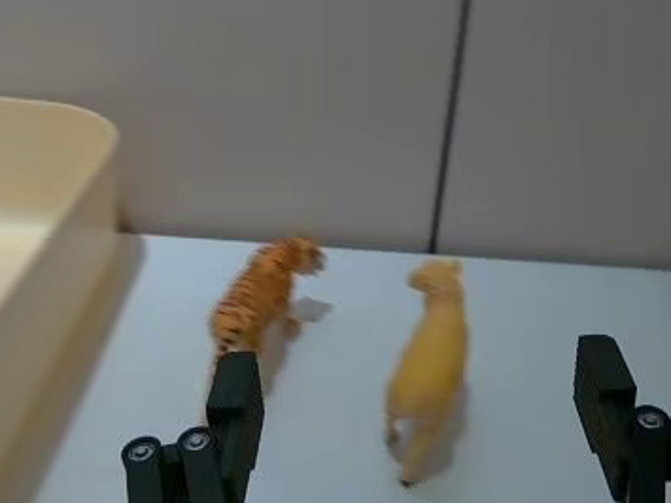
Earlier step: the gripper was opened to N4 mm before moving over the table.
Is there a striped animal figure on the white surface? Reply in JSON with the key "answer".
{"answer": "yes"}

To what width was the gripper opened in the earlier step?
N4 mm

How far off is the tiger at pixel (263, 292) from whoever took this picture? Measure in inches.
14.0 inches

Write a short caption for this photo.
Two toy big cats between gripper fingers

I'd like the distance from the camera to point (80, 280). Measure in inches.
15.5 inches

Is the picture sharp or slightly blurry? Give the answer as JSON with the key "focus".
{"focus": "slightly blurry"}

